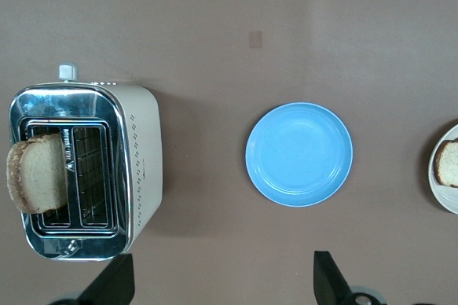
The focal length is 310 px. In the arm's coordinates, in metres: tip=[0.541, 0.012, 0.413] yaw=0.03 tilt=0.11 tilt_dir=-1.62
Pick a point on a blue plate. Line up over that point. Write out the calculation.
Blue plate: pixel (299, 146)
Going straight down, the gripper lands at: (241, 132)
Offset right in the picture ~ 0.109 m
Offset up in the picture ~ -0.027 m
Picture right, in the arm's axes = (cos(yaw), sin(yaw)) = (cos(0.03), sin(0.03)) = (1.000, 0.030)
Picture up, in the arm's axes = (-sin(yaw), cos(yaw)) = (-0.030, 1.000)
Move = offset right * picture right + offset up * picture up = 0.109 * (1.000, 0.030) + (-0.027) * (-0.030, 1.000) = (0.110, -0.024) m
Goal = tip + move = (0.541, 0.012) + (0.110, -0.024) = (0.651, -0.012) m
Distance to move = sqrt(0.110**2 + (-0.024)**2) = 0.113 m
Lined up before moving (within 0.02 m)? 0.113 >= 0.02, so no
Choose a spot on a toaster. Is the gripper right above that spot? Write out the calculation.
Toaster: pixel (107, 123)
Going straight down, the gripper lands at: (241, 132)
Offset right in the picture ~ -0.169 m
Offset up in the picture ~ 0.046 m
Picture right, in the arm's axes = (cos(yaw), sin(yaw)) = (cos(0.03), sin(0.03)) = (1.000, 0.030)
Picture up, in the arm's axes = (-sin(yaw), cos(yaw)) = (-0.030, 1.000)
Move = offset right * picture right + offset up * picture up = -0.169 * (1.000, 0.030) + 0.046 * (-0.030, 1.000) = (-0.170, 0.041) m
Goal = tip + move = (0.541, 0.012) + (-0.170, 0.041) = (0.371, 0.053) m
Distance to move = sqrt((-0.170)**2 + 0.041**2) = 0.175 m
Lined up (within 0.02 m)? 0.175 >= 0.02, so no
